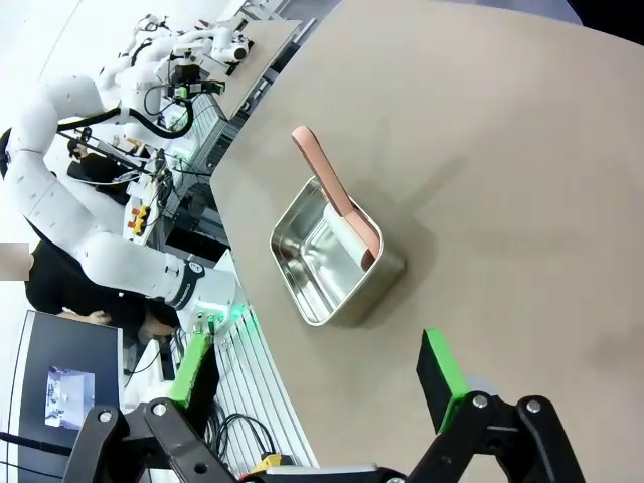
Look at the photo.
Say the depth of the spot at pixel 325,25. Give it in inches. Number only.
31.0
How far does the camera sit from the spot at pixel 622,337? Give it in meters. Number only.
0.208
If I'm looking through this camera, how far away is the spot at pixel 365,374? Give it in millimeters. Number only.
376
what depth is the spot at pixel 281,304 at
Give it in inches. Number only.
20.5
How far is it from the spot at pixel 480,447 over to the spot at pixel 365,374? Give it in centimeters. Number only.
30.0
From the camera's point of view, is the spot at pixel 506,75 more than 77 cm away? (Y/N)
N
